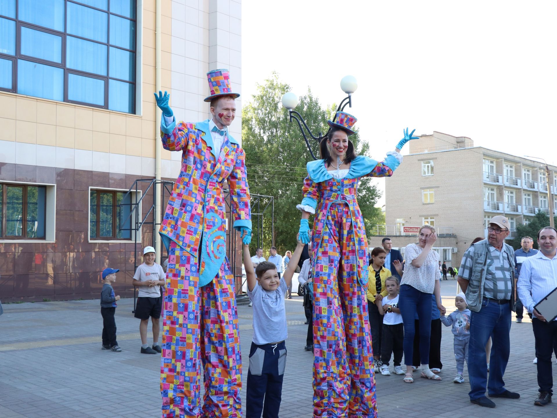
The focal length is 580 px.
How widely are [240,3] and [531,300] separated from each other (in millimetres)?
17067

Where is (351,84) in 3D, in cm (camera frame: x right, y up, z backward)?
(150, 255, -1190)

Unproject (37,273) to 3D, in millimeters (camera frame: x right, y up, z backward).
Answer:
(-6499, -1743, -15656)

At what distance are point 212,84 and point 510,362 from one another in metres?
5.89

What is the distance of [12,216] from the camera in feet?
51.1

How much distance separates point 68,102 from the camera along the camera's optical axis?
644 inches

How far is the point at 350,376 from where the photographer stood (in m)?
4.62

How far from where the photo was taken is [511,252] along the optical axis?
5.95 metres

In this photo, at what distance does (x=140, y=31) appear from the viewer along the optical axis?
1797 centimetres

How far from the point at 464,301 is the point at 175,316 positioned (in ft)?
13.8

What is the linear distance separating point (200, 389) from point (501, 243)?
3391 millimetres

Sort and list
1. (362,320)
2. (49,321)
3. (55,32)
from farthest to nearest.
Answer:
1. (55,32)
2. (49,321)
3. (362,320)

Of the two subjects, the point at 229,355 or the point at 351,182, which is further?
the point at 351,182

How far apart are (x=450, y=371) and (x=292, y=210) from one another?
101ft

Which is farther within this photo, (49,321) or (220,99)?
(49,321)

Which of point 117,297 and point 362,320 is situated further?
point 117,297

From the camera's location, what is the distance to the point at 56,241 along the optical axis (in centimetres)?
1605

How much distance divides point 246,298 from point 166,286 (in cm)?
1315

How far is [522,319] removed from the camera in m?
13.6

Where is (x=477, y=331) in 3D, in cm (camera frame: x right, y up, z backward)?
(197, -122, -575)

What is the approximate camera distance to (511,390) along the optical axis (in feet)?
20.4

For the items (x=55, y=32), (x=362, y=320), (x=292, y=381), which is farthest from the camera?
(x=55, y=32)

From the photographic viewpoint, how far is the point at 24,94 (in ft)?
50.7
